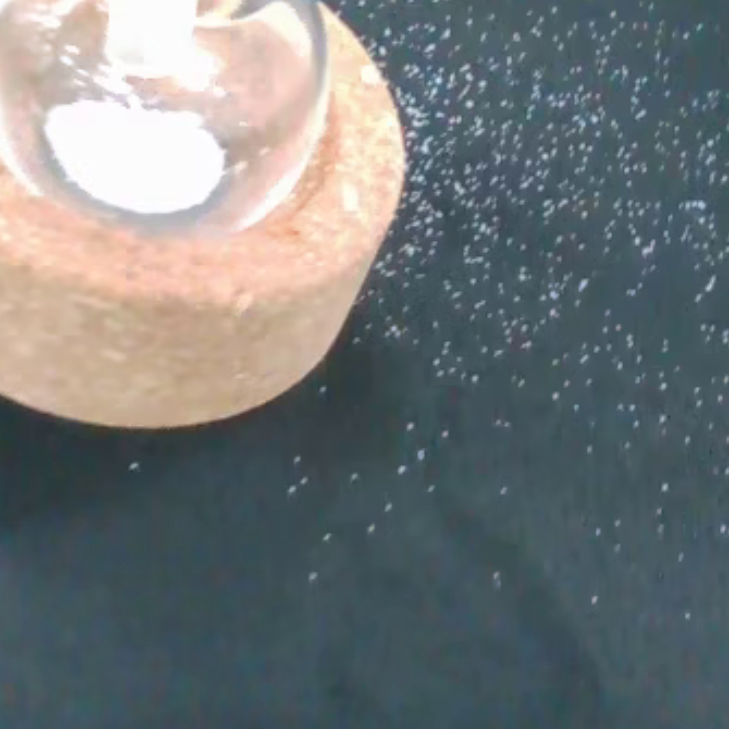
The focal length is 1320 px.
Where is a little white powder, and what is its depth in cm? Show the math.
Position in the image: (151, 162)
Edges: (51, 144), (222, 173)
Apparent span = sqrt((222 - 51)**2 + (173 - 144)**2) = 173 px
True span ~ 2.3 cm
Depth = focal length * true span / apparent span = 1320 * 2.3 / 173 = 17.5 cm
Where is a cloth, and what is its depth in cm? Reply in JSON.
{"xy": [610, 660], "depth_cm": 20.2}
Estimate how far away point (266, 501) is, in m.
0.196
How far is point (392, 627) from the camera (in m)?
0.192
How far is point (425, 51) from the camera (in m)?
0.264
